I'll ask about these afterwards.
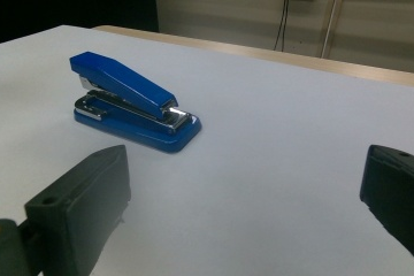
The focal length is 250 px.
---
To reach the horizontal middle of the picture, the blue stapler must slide right.
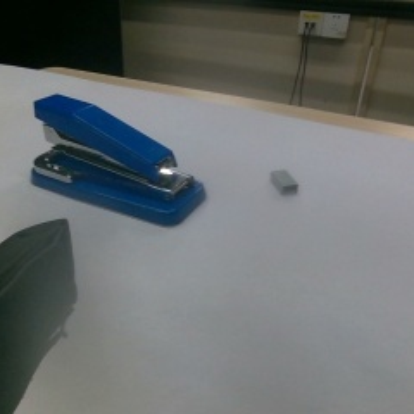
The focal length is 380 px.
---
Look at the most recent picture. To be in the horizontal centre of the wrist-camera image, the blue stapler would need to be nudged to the right.
